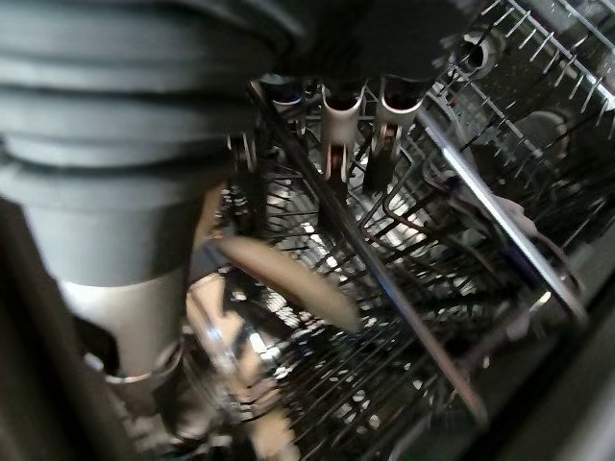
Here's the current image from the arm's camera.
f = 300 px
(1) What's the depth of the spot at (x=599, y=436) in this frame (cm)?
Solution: The camera sees the spot at (x=599, y=436) at a depth of 12.5 cm.
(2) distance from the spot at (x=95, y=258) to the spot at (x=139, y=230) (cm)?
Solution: The spot at (x=95, y=258) and the spot at (x=139, y=230) sit about 1.4 cm from each other.
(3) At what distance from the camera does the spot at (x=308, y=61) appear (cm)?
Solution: The spot at (x=308, y=61) is at a depth of 7.0 cm.
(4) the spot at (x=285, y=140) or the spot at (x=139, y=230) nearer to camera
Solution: Of the spot at (x=139, y=230) and the spot at (x=285, y=140), the one nearer the lens is the spot at (x=139, y=230).
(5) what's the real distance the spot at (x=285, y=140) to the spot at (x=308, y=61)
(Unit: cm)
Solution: In the real scene, the spot at (x=285, y=140) and the spot at (x=308, y=61) are separated by 6.7 cm, point to point.
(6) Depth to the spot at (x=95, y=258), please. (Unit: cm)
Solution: The distance from the camera to the spot at (x=95, y=258) is 7.2 cm.
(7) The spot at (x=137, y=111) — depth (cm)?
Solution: Looking through the camera, the spot at (x=137, y=111) is about 5.3 cm away.
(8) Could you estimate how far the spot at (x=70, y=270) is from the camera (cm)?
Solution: The camera's distance to the spot at (x=70, y=270) comes out to 7.4 cm.
